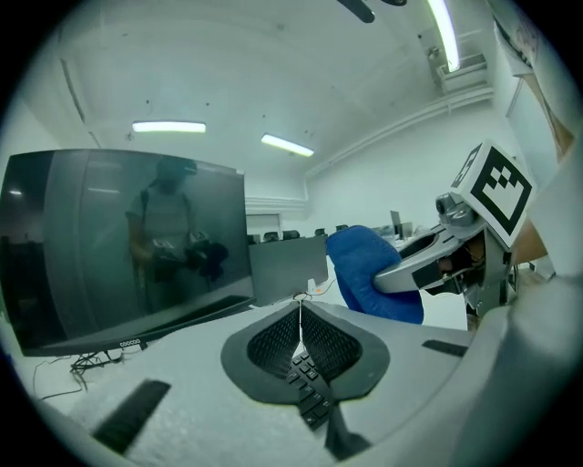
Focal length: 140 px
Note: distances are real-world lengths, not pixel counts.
The straight-line distance between point (x=300, y=184) and point (x=365, y=157) is 1.92 metres.
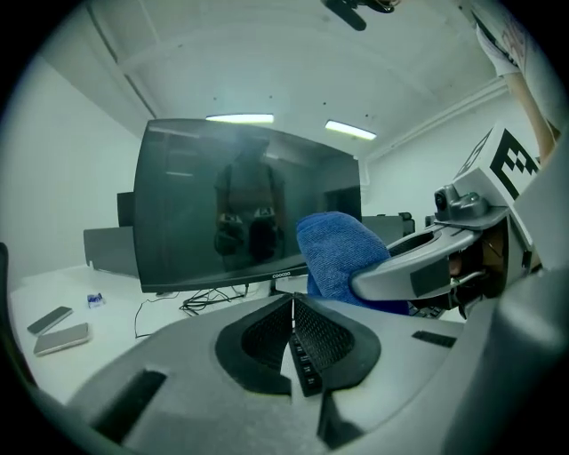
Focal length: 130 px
The straight-line distance between point (x=297, y=113) and point (x=220, y=130) is 3.01 metres.
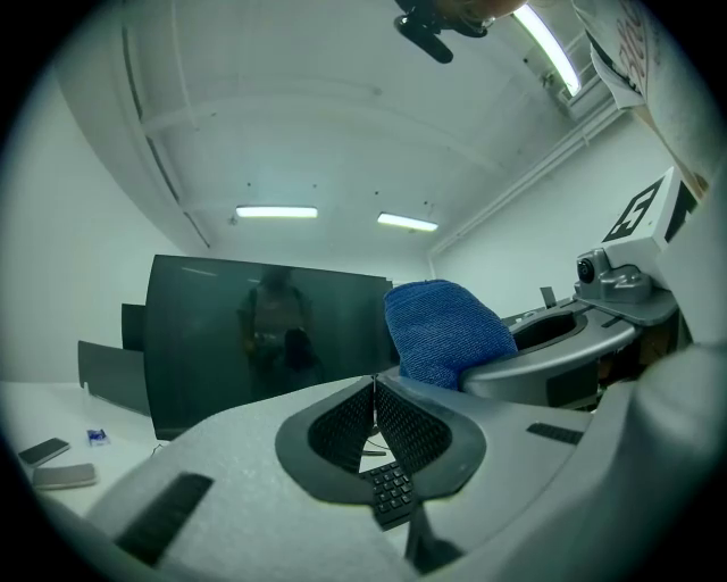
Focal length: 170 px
The straight-line distance between point (x=317, y=265) and point (x=386, y=410) is 3.54 metres.
